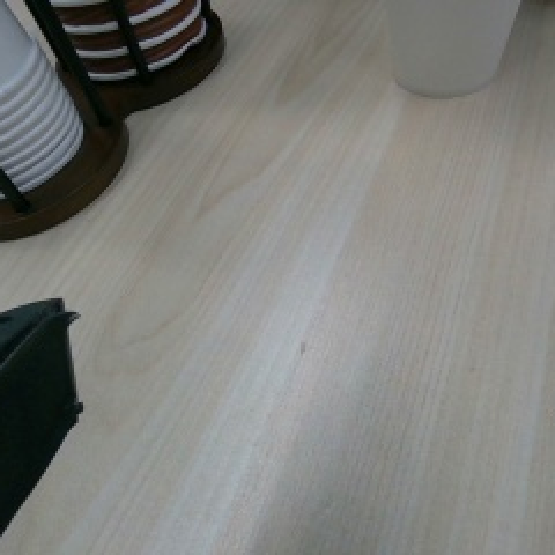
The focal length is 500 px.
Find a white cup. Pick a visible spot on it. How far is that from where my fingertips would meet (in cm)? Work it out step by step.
Where the fingertips would meet: at (320, 311), depth ~ 11.4 cm
White cup: at (449, 33), depth ~ 22.3 cm
Ahead = object depth - fingertip depth = 22.3 - 11.4 = 10.9 cm
Right of the fingertips ~ 6.7 cm
Down from the fingertips ~ -11.7 cm
Distance = sqrt(ahead**2 + right**2 + down**2) = sqrt(10.9**2 + 6.7**2 + (-11.7)**2) = 17.3 cm
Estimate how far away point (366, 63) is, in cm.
28.1
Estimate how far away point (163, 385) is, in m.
0.18
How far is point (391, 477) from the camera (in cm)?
15.3
